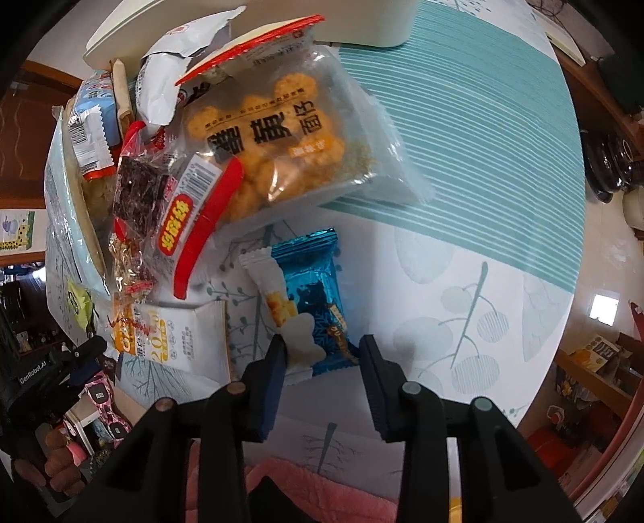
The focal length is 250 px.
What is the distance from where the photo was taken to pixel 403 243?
113mm

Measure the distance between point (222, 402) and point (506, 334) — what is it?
14.3 centimetres

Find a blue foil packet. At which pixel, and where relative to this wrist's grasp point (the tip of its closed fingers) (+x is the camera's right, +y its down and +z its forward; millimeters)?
(314,297), offset (-5, -27, -19)

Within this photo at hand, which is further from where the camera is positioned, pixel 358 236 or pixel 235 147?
pixel 358 236

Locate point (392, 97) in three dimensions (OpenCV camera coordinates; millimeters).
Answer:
(38, -97, 103)

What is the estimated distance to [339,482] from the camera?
137mm

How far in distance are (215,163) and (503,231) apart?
13.9 centimetres

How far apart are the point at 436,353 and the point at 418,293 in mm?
35

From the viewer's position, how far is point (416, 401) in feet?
0.21

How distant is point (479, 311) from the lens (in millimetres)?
110

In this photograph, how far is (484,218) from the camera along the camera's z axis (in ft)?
0.34

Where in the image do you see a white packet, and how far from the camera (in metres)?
[281,309], 0.111 metres

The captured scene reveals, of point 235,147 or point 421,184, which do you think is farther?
point 421,184

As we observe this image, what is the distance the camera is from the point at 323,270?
0.357ft

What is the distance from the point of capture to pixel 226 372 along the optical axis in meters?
0.13

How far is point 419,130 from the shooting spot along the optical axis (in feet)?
0.34

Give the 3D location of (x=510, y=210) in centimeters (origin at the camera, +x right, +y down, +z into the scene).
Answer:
(10.1, -3.6, 10.1)

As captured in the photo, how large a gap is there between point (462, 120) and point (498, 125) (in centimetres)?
2.6

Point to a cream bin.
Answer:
(322, 20)

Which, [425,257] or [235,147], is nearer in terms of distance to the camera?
[235,147]
